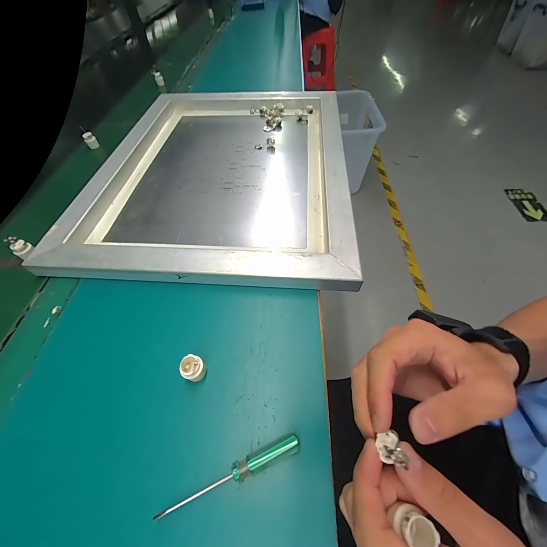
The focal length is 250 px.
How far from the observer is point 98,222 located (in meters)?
0.38

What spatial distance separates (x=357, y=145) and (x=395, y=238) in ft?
1.71

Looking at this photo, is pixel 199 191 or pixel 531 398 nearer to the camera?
pixel 531 398

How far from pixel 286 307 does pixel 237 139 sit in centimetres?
39.5

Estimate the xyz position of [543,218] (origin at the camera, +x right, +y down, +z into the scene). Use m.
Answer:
(1.418, -0.291, 1.304)

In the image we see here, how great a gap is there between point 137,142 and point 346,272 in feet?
1.55

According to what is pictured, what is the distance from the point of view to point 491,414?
0.487ft

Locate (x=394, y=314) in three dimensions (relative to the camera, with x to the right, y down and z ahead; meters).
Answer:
(0.532, 0.181, 1.090)

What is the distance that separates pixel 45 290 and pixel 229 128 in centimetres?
45.8

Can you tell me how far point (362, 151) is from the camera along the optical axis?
130.0 centimetres

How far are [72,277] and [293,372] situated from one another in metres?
0.31

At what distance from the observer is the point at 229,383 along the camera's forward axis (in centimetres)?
24.5

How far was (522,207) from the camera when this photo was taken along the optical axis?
54.26 inches

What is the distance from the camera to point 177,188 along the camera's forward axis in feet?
1.40

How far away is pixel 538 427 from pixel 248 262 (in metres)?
0.36

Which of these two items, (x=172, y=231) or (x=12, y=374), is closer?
(x=12, y=374)

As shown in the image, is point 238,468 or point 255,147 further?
point 255,147

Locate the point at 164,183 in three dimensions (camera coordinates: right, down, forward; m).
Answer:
(-0.191, -0.158, 0.434)

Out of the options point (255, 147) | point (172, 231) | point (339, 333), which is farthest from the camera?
point (339, 333)

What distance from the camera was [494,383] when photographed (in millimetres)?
155

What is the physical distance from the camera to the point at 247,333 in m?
0.27

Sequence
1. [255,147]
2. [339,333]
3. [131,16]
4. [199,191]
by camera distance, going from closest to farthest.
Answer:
[199,191]
[255,147]
[339,333]
[131,16]

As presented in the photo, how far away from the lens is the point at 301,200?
39.3cm
